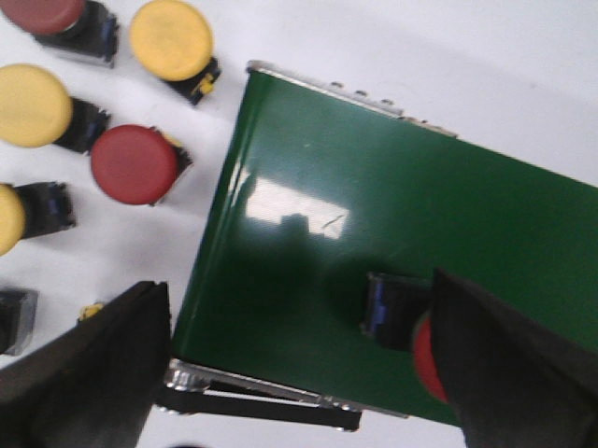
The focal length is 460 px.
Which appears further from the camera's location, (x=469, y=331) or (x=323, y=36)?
(x=323, y=36)

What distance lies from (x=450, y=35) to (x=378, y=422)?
267mm

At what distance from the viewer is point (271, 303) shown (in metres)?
0.23

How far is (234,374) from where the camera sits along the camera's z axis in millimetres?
227

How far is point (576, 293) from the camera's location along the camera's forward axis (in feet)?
0.83

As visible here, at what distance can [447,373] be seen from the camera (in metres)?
0.11

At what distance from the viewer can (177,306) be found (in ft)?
0.95

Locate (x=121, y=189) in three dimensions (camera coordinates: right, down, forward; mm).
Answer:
(-83, -7, 214)

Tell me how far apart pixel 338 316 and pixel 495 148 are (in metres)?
0.17

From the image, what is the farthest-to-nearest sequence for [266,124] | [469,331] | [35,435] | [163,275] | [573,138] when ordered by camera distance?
[573,138] > [163,275] > [266,124] > [469,331] > [35,435]

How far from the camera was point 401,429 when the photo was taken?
0.32 meters

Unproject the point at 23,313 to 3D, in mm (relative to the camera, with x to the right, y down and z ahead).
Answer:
(-155, 62, 260)

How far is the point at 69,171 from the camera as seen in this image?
0.920 ft

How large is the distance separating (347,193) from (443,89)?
129mm

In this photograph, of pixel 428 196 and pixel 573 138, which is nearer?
pixel 428 196

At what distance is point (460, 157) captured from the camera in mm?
241

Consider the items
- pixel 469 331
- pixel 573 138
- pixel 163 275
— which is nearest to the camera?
pixel 469 331

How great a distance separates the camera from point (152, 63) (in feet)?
0.70

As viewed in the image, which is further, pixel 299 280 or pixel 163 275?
pixel 163 275

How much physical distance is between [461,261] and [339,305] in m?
0.07

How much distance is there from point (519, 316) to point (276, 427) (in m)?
0.26

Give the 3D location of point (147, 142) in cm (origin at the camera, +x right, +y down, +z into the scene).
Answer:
(-7.1, -2.8, 21.4)

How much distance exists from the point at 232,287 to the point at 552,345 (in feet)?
0.55
